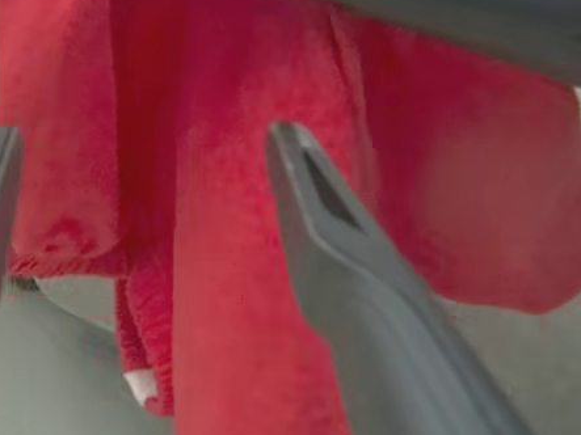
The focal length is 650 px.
| pixel (551,45) depth from viewpoint (inches) | 4.8 |
| which farther pixel (24,311) vs pixel (228,136) | pixel (24,311) |
| pixel (25,328) depth estimate (inches) | 27.3 |
| nearest to cam (pixel (122,419)|pixel (197,359)) | pixel (197,359) |
| pixel (551,45) to pixel (300,91) straight line (inches) | 1.9 |
| d(pixel (24,311), pixel (228,136)) (inches) | 25.6 |
| 3D dist pixel (122,419) to pixel (197,359) (inches) | 20.7 |
| pixel (300,91) camera distance (inches) | 5.4 |
